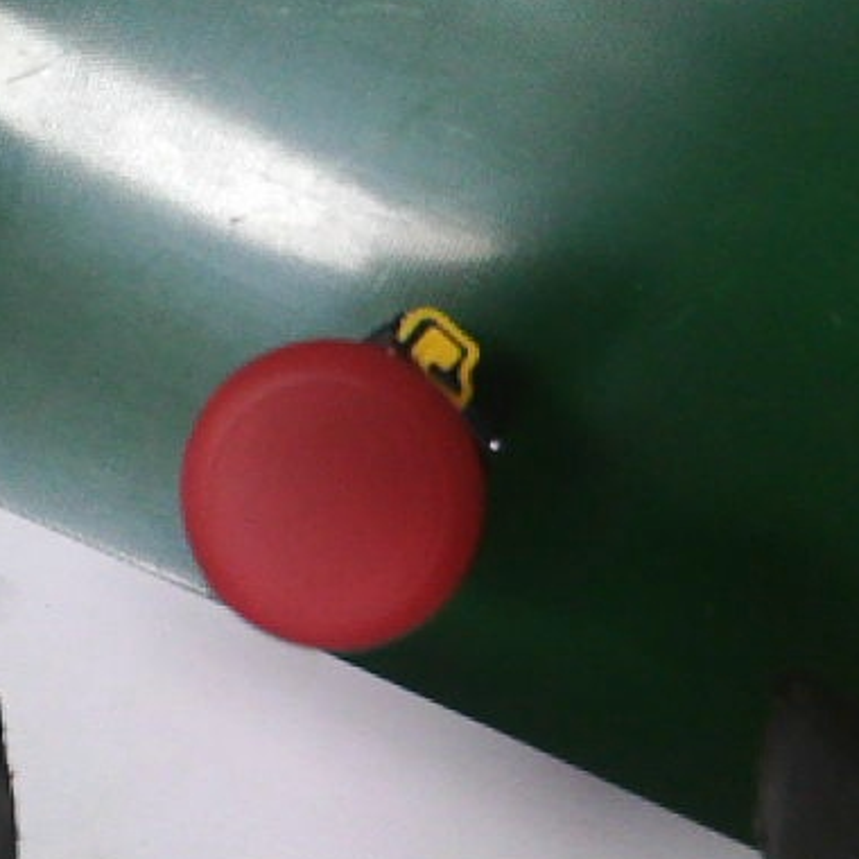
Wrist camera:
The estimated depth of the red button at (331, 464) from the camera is twelve centimetres.
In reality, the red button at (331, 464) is three centimetres wide.
